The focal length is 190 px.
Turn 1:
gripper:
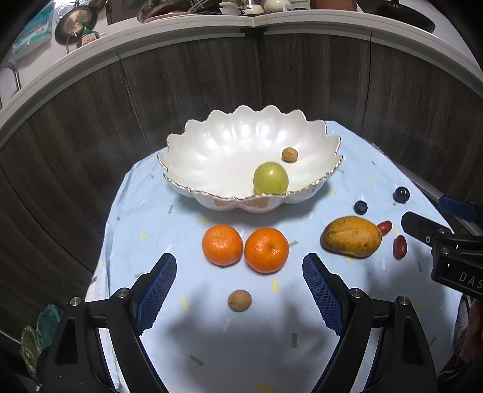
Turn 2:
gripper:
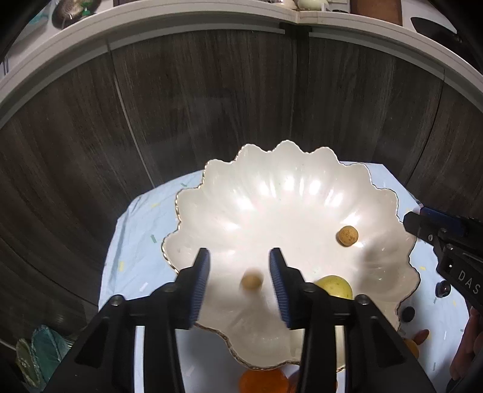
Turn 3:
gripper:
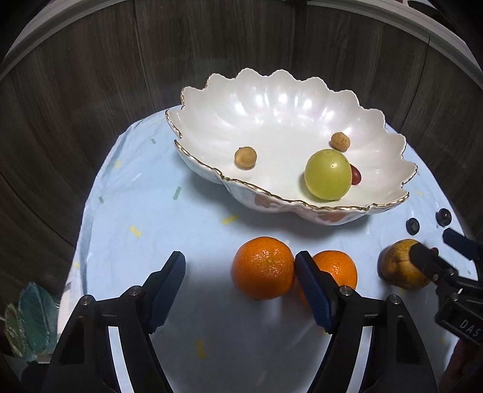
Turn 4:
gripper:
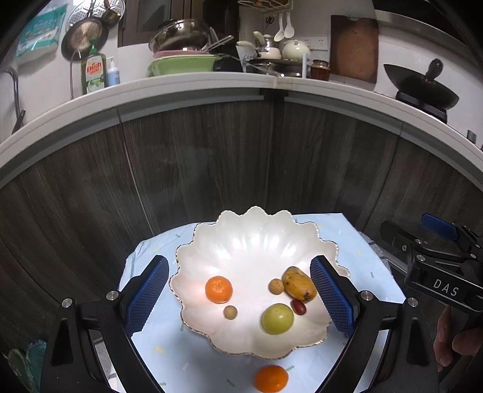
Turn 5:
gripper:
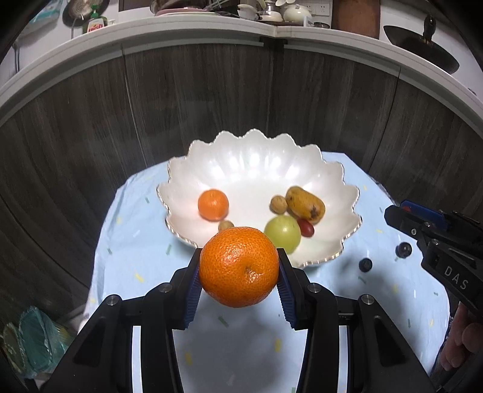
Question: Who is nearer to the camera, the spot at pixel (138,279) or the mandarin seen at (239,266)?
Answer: The mandarin seen at (239,266)

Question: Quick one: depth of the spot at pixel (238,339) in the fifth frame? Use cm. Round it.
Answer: ~16 centimeters

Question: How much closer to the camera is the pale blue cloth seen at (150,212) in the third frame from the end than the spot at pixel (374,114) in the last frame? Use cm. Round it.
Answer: 16 centimeters

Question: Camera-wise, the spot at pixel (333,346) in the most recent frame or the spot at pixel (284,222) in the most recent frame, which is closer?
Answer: The spot at pixel (333,346) in the most recent frame

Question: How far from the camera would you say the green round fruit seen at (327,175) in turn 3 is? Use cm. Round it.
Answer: ~15 centimeters

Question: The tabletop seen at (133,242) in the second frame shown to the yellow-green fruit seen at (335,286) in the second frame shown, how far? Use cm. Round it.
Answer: ~26 centimeters

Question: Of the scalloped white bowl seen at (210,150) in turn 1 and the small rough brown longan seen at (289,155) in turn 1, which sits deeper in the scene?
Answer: The scalloped white bowl

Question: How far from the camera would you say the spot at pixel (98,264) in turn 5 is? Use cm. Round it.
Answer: ~20 centimeters

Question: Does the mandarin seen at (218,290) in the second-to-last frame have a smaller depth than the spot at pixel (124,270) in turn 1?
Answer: Nope

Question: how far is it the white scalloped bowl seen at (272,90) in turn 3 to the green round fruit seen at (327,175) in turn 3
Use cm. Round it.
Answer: ~20 centimeters

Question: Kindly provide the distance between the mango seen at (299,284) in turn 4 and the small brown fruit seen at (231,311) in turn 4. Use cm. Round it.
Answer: ~12 centimeters

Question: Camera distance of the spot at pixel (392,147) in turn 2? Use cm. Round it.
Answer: ~31 centimeters

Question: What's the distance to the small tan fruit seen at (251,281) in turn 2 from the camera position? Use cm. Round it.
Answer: ~18 centimeters

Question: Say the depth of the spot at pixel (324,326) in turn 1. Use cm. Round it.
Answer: ~14 centimeters

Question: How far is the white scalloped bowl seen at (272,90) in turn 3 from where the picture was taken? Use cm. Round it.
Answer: ~26 centimeters

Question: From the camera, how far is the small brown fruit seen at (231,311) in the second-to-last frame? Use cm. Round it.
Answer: ~25 centimeters

